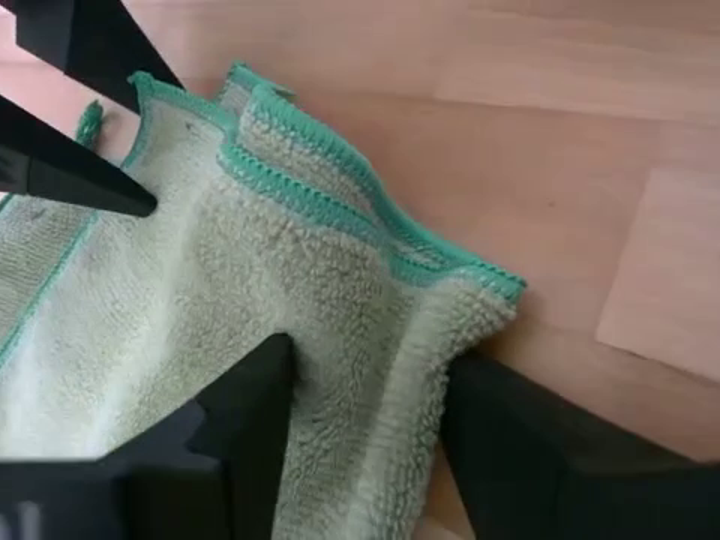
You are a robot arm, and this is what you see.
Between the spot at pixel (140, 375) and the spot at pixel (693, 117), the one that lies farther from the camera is the spot at pixel (140, 375).
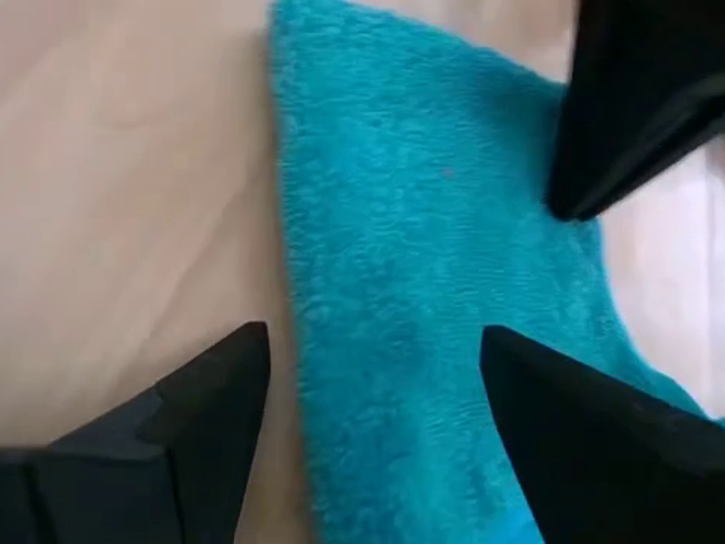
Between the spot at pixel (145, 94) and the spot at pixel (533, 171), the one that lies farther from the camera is the spot at pixel (533, 171).
